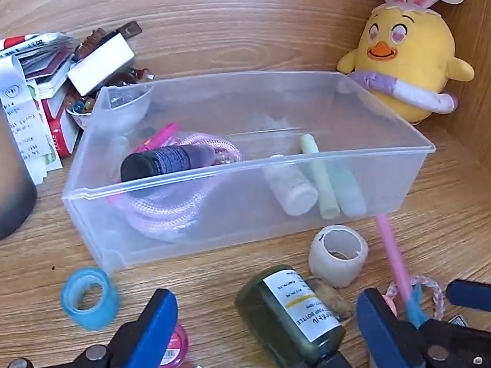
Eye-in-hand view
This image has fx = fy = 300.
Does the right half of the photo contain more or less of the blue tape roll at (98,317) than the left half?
less
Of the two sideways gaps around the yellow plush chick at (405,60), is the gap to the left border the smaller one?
no
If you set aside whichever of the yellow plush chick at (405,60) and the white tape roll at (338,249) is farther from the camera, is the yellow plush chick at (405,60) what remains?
no
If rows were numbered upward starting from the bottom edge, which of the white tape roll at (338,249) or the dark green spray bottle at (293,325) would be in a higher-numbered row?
the white tape roll
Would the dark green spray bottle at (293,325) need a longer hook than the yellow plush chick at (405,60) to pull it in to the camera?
no
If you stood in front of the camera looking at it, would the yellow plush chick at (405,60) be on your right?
no
